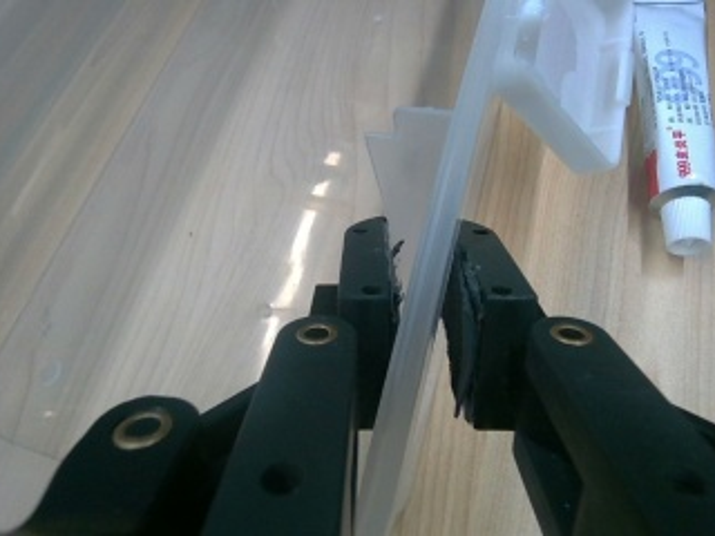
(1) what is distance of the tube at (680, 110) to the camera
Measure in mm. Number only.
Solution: 173
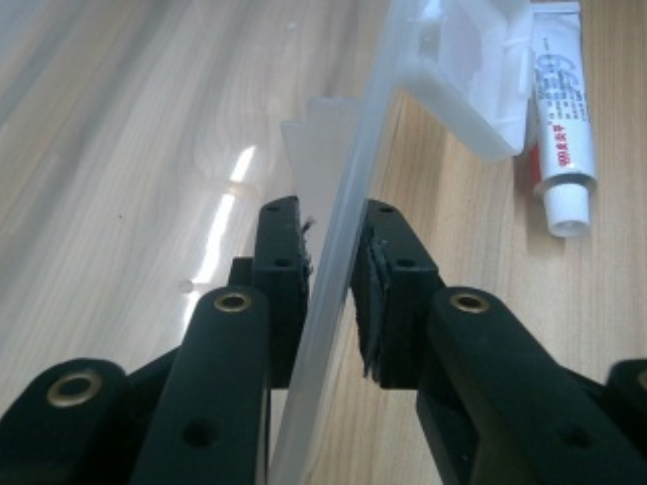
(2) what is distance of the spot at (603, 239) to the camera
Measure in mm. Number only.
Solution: 180
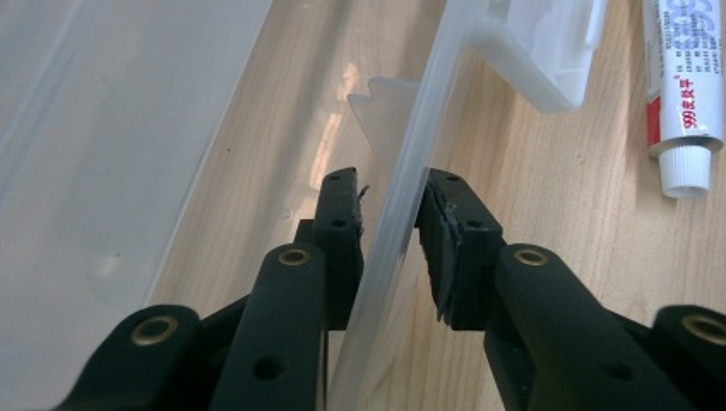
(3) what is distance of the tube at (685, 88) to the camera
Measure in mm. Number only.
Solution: 142
